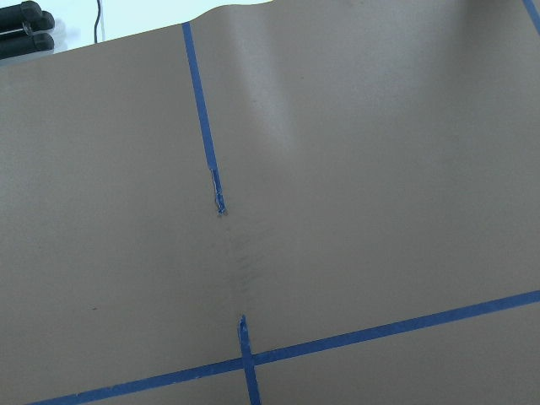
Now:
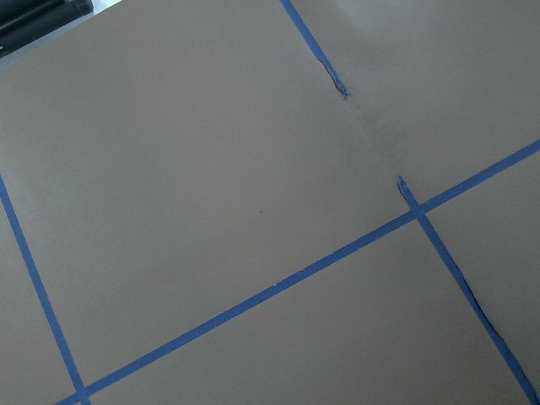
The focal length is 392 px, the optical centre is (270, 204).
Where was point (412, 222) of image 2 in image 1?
[238, 371]
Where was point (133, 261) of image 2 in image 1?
out of view
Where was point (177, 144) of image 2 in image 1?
[44, 212]
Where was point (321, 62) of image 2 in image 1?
[211, 171]
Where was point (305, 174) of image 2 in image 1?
[152, 283]
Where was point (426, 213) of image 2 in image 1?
[255, 366]
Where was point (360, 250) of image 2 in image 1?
[175, 385]
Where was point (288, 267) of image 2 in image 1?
[97, 378]
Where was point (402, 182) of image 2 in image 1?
[243, 323]
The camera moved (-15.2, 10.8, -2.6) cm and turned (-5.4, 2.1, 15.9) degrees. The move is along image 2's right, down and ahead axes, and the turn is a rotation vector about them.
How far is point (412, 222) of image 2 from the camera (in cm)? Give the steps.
Match in image 1: (238, 371)
Lens distortion: small
With the camera's turn undone = (238, 371) rotated by (5.4, -2.1, -15.9) degrees = (266, 334)
Disparity in x = 266 - 412 = -146 px
Pixels from centre = 266 - 270 = -4 px
Depth = (focal length * move right - pixels from centre * move ahead) / disparity = (392 * (-15.2) - (-4) * (-2.6)) / (-146) = (-5958.4 - 10.4) / (-146) = -5968.8 / (-146) = 40.9 cm
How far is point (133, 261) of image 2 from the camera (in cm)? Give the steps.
Match in image 1: out of view, so can't triangulate
Depth ≈ 43.6 cm
